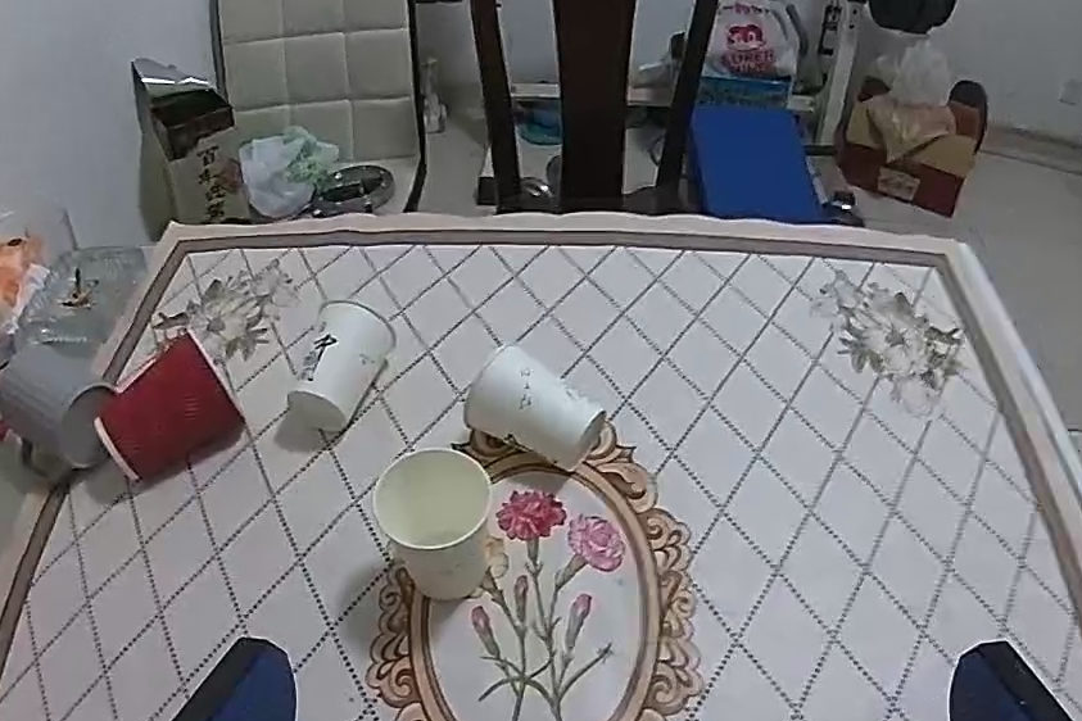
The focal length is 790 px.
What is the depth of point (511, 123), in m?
1.308
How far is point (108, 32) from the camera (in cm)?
90.3
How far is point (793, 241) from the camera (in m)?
0.805
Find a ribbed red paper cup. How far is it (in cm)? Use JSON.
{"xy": [180, 408], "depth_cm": 53.6}
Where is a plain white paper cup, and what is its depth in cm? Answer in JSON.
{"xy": [352, 344], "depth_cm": 59.0}
